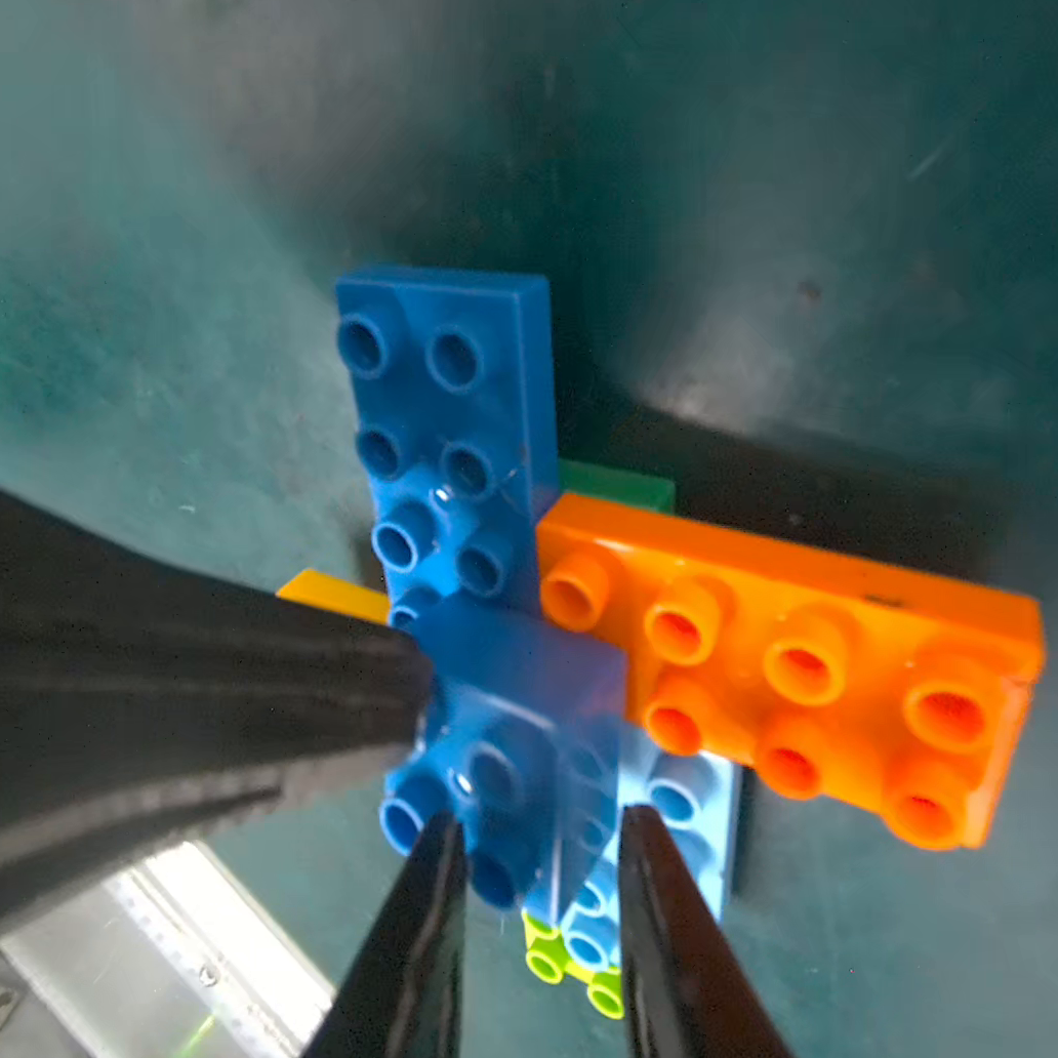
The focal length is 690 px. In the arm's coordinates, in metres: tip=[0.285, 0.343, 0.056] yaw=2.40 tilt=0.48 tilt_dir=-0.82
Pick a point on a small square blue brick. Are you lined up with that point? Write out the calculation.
Small square blue brick: at (517, 719)
Spot straight below the gripper: (519, 856)
Gap right in the image ≈ -0.001 m
Gap up in the image ≈ 0.021 m
Image right, in the arm's axes = (cos(yaw), sin(yaw)) = (cos(2.40), sin(2.40)) = (-0.737, 0.675)
Image up, in the arm's axes = (-sin(yaw), cos(yaw)) = (-0.675, -0.737)
Move = gap right · image right + gap up · image up = -0.001 · (-0.737, 0.675) + 0.021 · (-0.675, -0.737) = (-0.013, -0.016) m
New position = tip + move = (0.285, 0.343) + (-0.013, -0.016) = (0.272, 0.327) m
Length of the move = √((-0.013)² + (-0.016)²) = 0.021 m
Lined up (within 0.02 m)? 0.021 ≥ 0.02, so no
